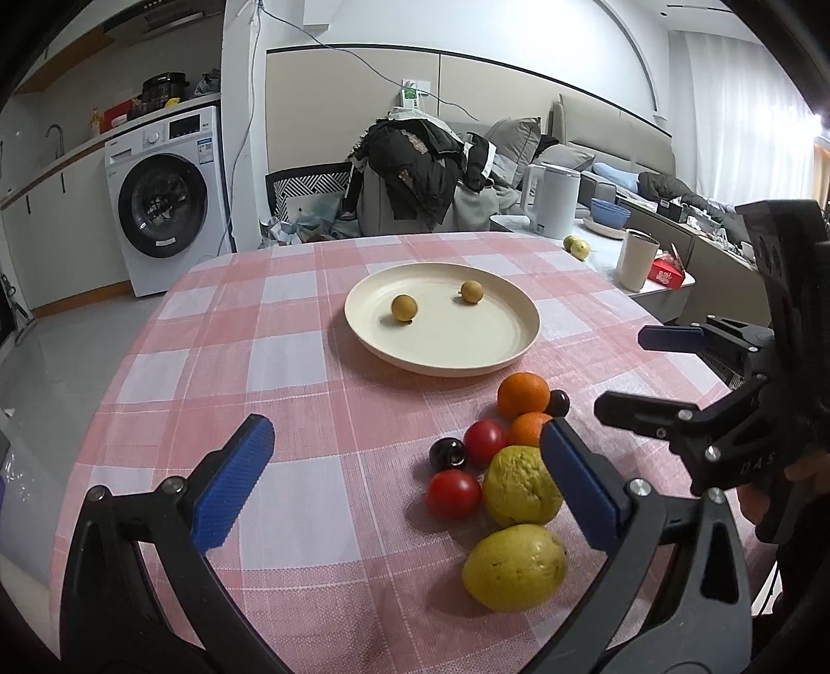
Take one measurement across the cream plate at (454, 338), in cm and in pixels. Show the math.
Physical span ≈ 19.5 cm
Edges: (345, 305), (538, 333)
Span in pixels = √((538 − 345)² + (333 − 305)²) = 195 px
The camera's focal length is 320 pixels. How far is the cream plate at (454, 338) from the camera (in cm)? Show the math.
Depth = focal length × physical span ÷ span in pixels = 320 × 19.5 ÷ 195 = 32.0 cm
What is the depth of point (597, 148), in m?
1.906
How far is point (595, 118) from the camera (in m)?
1.795
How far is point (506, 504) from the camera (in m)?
0.142
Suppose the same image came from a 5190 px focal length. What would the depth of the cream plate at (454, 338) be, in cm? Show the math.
Depth = focal length × physical span ÷ span in pixels = 5190 × 19.5 ÷ 195 = 519.0 cm
